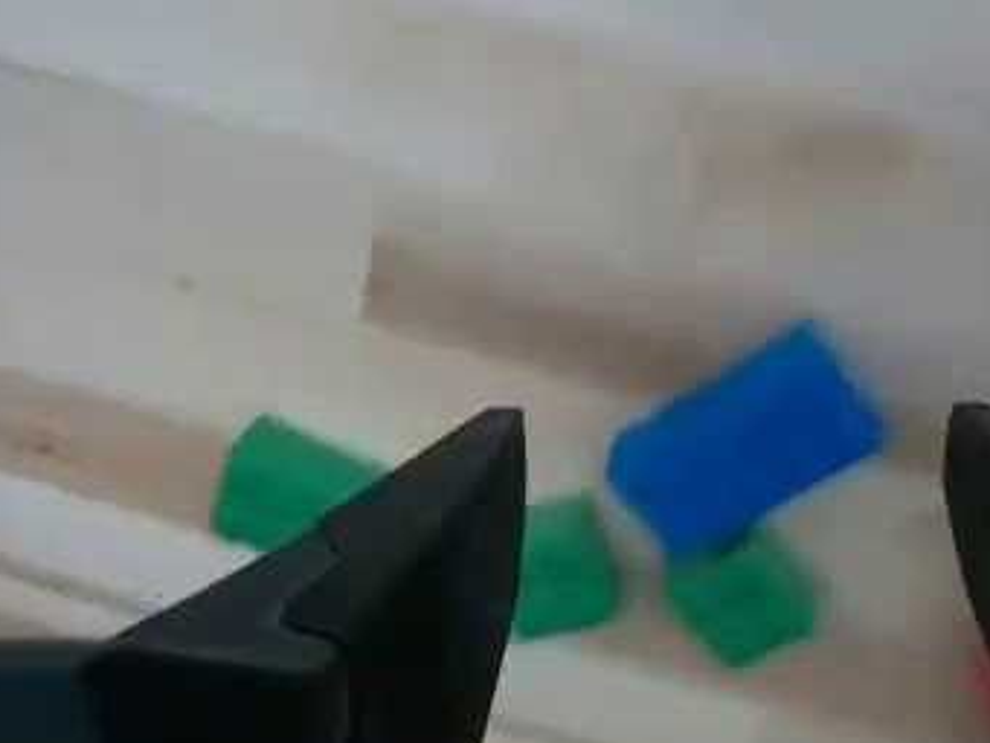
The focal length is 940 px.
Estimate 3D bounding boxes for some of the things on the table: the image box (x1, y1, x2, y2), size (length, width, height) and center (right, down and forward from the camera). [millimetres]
blue block: [607, 322, 885, 557], [63, 37, 21], [62, 16, 233] mm
green block: [665, 531, 816, 668], [36, 34, 16], [68, 59, 258] mm

